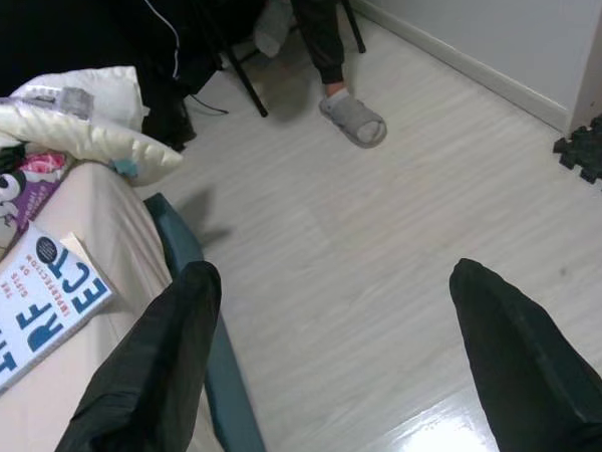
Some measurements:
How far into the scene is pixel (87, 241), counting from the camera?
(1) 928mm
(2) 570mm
2
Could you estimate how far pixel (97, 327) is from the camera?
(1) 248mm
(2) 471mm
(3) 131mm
2
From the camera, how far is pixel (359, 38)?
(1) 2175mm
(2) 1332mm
2
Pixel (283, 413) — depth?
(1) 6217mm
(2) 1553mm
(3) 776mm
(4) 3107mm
3
